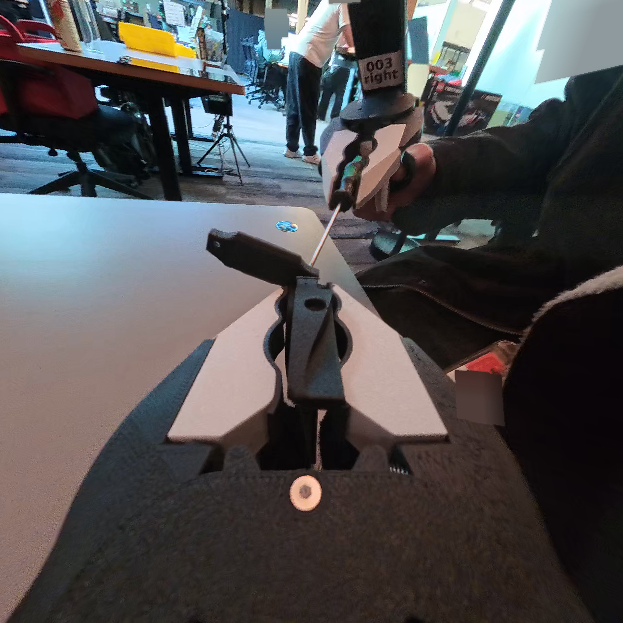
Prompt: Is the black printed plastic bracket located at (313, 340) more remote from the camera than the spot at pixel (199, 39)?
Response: No.

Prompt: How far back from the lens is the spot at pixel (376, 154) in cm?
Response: 21.8

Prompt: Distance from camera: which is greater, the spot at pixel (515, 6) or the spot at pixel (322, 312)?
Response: spot at pixel (515, 6)

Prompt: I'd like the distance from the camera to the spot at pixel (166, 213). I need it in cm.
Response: 38.8

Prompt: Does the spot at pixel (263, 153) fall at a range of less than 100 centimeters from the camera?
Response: No.

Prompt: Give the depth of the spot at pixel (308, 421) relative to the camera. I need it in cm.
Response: 8.4

